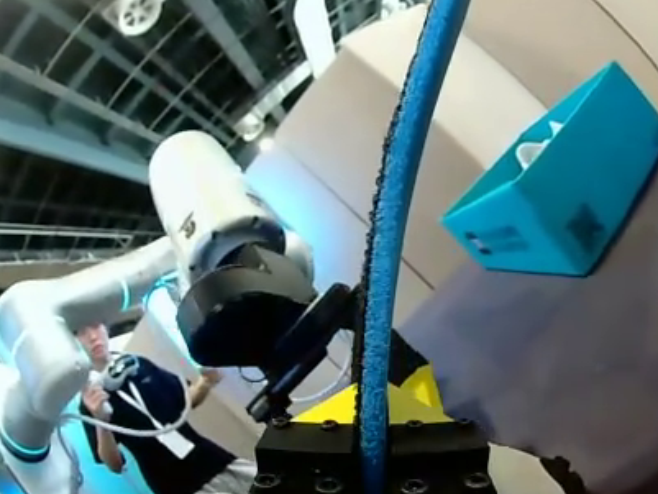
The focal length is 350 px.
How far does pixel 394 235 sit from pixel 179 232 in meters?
0.25

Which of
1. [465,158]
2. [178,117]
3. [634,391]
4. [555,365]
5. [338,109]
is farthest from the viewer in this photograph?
[178,117]

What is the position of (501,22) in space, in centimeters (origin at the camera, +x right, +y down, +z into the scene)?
(97.0, -136.9, 155.5)

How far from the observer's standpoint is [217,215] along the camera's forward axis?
26.7cm

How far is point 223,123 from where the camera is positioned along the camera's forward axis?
627.8 cm

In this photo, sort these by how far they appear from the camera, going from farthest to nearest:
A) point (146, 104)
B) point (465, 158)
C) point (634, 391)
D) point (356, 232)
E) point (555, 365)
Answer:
point (146, 104), point (356, 232), point (465, 158), point (555, 365), point (634, 391)

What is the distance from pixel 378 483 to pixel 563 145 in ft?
1.29

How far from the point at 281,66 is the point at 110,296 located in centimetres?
628.5

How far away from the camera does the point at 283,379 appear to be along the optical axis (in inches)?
9.41

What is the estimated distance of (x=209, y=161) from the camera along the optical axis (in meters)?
0.32

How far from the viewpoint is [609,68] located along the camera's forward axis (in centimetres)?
31.2

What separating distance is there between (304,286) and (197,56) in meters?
5.78

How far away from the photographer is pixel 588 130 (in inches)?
12.30

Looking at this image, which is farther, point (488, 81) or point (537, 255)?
point (488, 81)

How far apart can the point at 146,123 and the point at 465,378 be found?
6.14m

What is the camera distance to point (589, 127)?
31.2 cm

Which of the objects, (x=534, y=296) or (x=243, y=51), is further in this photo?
(x=243, y=51)

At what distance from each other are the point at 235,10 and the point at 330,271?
4.36 meters

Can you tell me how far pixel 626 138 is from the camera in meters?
0.31

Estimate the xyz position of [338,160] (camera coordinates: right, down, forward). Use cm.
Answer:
(4.9, -49.3, 192.1)

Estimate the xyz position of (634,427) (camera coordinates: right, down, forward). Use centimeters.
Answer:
(18.5, 11.3, 12.8)

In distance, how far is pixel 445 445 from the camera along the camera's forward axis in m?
0.07

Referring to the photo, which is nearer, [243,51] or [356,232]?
[356,232]
